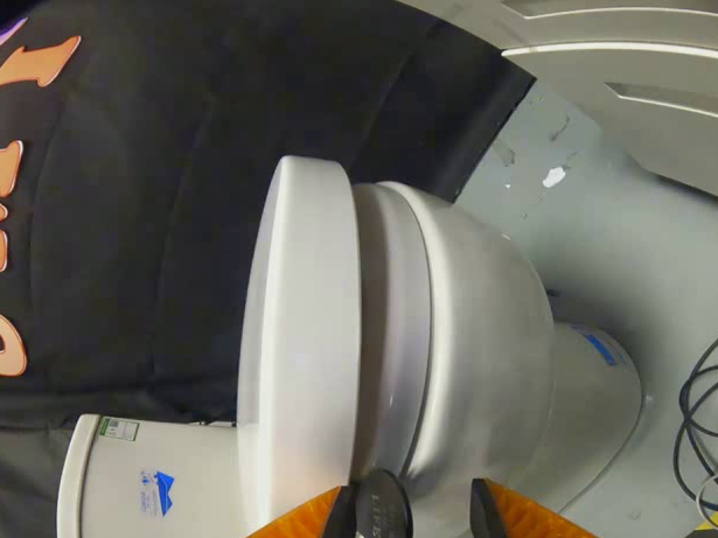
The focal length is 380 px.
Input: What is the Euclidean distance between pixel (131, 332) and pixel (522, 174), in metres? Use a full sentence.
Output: The real-world distance between pixel (131, 332) and pixel (522, 174) is approximately 1.205 m.
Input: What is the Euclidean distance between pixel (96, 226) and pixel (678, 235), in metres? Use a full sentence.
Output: The real-world distance between pixel (96, 226) and pixel (678, 235) is approximately 1.251 m.
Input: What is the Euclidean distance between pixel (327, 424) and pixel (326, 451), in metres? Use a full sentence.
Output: The real-world distance between pixel (327, 424) and pixel (326, 451) is approximately 0.013 m.
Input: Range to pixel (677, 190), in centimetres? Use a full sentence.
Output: Relative to the camera, pixel (677, 190) sits at a depth of 45.8 cm.
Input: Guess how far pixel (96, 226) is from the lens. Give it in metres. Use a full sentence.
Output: Measured from the camera, pixel (96, 226) is 0.840 m away.
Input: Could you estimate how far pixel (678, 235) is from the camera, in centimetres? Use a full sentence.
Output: Pixel (678, 235) sits 44.5 cm from the camera.
